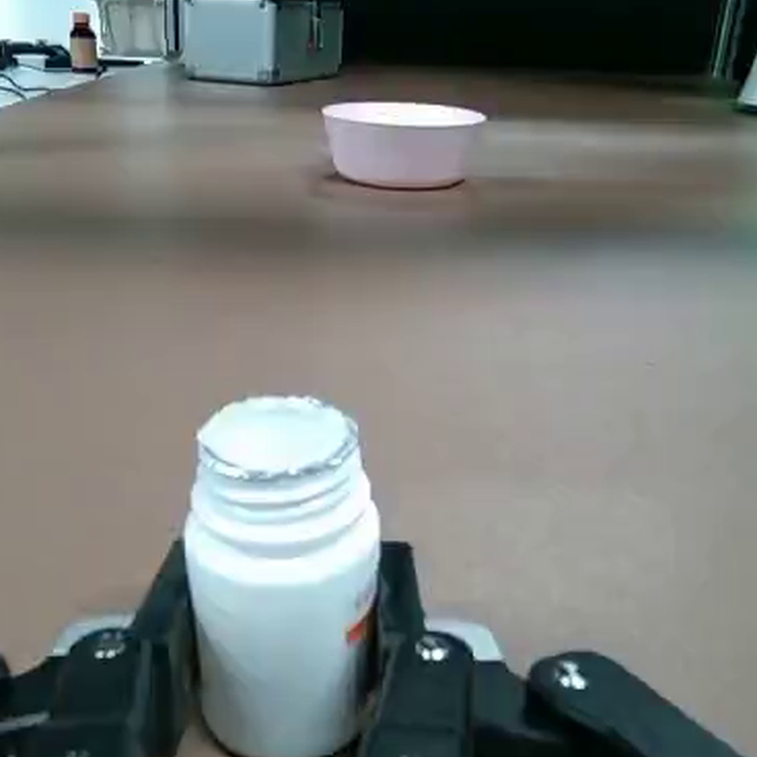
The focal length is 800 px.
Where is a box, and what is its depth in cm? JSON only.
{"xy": [247, 38], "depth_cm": 117.9}
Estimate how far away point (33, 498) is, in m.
0.208
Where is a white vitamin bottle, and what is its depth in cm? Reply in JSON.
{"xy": [280, 537], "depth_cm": 12.2}
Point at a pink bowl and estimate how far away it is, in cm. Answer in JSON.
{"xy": [385, 145], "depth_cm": 54.3}
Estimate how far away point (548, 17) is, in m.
1.660
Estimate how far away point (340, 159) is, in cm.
57.6
